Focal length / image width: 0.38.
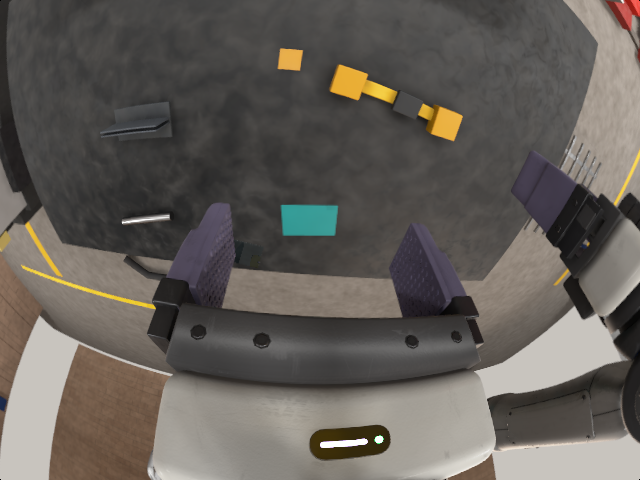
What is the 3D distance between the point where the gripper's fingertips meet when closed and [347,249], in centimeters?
36.9

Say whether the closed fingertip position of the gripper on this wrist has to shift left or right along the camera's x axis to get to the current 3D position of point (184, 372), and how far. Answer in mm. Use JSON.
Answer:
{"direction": "left", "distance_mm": 34}

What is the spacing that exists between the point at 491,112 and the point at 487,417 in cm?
43.7

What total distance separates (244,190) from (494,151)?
1.510 feet

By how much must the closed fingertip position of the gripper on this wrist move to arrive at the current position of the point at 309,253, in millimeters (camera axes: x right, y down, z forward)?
(-21, 28, 367)

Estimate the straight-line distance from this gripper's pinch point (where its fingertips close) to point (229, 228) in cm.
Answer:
4.8

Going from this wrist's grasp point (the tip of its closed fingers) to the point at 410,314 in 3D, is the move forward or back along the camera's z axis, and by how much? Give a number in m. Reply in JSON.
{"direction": "back", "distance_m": 0.019}

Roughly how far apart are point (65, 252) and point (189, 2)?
3226 mm

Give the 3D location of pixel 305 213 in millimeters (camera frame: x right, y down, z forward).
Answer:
(-26, -47, 428)

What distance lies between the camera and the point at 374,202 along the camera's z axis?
0.418 meters

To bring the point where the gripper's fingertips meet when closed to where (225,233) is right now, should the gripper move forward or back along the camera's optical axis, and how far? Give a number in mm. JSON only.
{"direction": "back", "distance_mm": 22}

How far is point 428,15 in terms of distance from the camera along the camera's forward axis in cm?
20.3

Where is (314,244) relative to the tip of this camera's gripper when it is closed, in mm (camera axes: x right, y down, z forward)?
(-11, 9, 351)

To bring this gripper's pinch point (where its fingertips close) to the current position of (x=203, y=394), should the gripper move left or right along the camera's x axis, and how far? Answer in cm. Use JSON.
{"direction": "left", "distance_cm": 2.7}

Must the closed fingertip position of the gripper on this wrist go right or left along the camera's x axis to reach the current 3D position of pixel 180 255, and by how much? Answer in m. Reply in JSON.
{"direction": "left", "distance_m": 0.054}

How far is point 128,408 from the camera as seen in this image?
3654mm

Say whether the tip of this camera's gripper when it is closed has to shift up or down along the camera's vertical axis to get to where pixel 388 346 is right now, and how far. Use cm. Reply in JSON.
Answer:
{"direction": "down", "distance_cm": 3.1}

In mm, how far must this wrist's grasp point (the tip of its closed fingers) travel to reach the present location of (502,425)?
268

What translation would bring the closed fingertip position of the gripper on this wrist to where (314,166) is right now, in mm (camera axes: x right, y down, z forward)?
(-8, -116, 237)

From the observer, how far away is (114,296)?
7.235 ft
